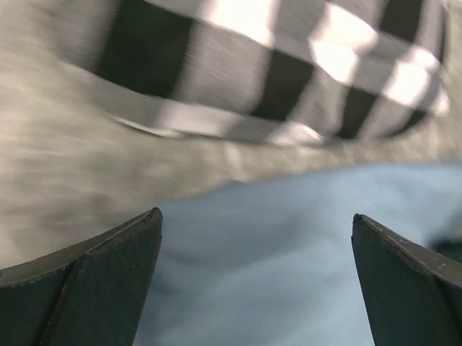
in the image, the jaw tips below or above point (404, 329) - above
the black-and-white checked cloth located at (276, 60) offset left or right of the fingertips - right by 0.9 centimeters
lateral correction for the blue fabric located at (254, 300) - left by 0.3 centimeters
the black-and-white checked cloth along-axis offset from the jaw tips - 7.6 centimeters
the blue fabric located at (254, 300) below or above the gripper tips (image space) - below
